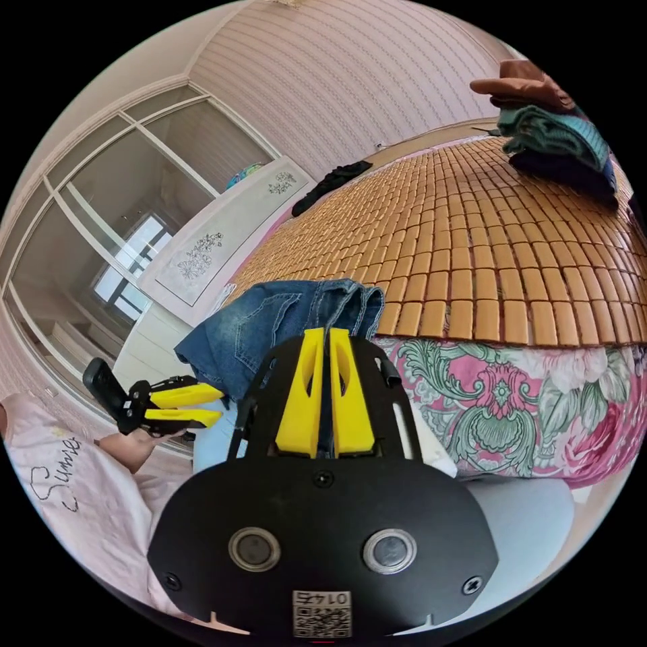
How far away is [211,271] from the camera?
118.9 centimetres

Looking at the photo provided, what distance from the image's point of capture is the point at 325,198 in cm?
91.1

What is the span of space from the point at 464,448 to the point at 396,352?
4.37 inches

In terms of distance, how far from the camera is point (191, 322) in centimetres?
111.1

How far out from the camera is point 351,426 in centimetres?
6.3

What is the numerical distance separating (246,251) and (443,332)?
5.041 feet

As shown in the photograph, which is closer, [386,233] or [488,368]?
[488,368]

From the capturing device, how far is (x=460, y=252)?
0.596 feet

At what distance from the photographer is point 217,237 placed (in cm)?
119.4

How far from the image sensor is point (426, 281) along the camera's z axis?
0.641 feet

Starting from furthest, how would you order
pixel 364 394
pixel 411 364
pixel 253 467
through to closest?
1. pixel 411 364
2. pixel 364 394
3. pixel 253 467

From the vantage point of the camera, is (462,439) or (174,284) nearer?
(462,439)

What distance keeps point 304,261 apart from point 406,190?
0.321 m

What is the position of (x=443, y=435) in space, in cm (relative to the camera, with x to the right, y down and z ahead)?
(10.0, 8.8, 12.8)

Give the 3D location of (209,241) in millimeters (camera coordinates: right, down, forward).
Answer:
(-857, -662, 1158)

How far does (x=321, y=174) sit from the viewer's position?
5.395 ft

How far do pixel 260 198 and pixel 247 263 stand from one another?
760 mm

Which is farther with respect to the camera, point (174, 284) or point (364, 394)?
point (174, 284)

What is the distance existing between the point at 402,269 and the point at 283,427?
0.235 m

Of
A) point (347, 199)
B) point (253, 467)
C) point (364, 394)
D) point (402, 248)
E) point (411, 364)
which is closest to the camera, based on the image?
point (253, 467)

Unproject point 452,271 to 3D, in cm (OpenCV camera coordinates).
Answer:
(14.1, -6.6, 17.7)

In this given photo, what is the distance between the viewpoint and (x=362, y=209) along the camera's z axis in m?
0.470

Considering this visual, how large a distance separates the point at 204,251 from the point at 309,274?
1.199 m
